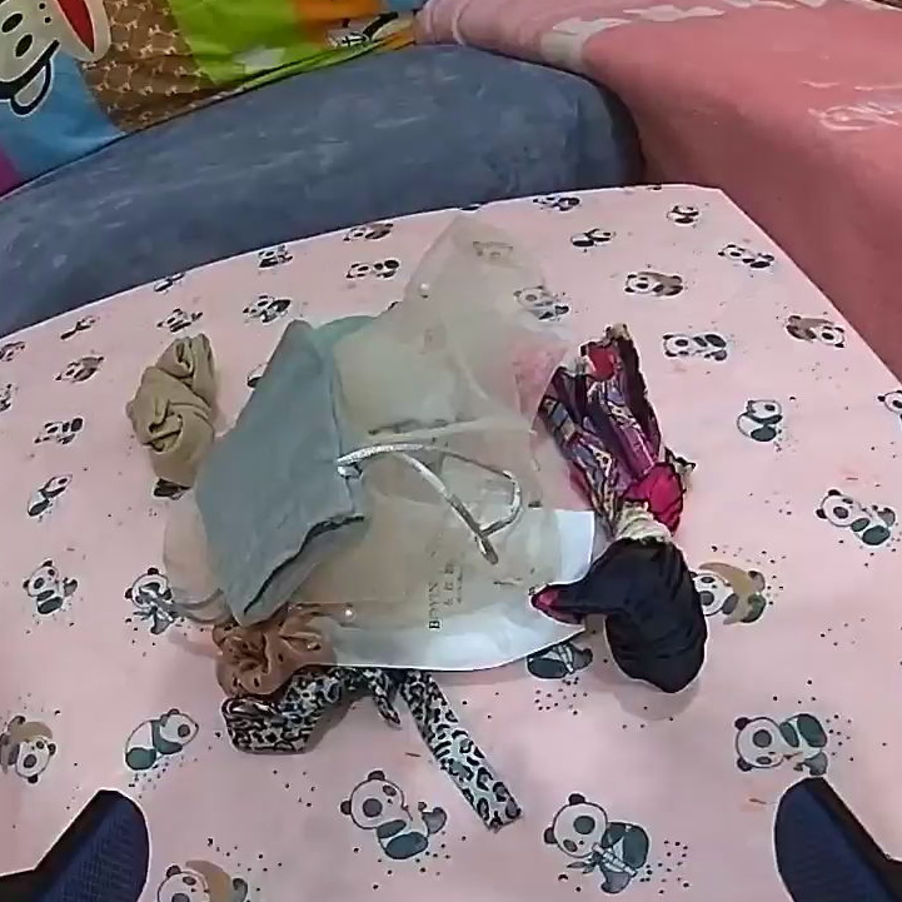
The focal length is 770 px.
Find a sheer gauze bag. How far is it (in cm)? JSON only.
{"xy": [439, 353], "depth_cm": 30.4}
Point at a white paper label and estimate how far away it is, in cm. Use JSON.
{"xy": [453, 628], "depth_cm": 28.1}
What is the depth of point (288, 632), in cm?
26.8
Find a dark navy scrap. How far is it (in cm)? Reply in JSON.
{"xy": [647, 616], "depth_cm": 23.9}
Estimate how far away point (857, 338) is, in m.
0.387
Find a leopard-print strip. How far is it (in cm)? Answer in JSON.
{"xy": [439, 753], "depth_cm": 26.7}
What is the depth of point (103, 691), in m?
0.310
